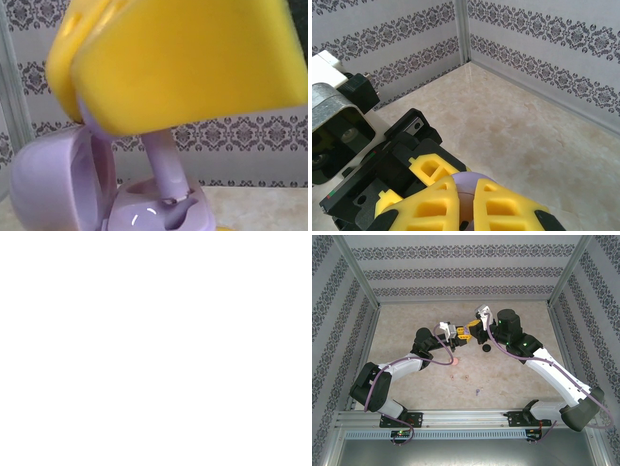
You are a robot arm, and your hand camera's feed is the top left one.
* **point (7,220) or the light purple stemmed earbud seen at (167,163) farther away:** point (7,220)
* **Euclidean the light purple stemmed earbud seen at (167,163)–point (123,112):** 1.5 cm
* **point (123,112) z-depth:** 6.4 cm
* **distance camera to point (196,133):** 72.4 cm
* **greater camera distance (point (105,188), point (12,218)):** point (12,218)
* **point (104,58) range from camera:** 6.0 cm
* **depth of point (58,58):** 7.3 cm
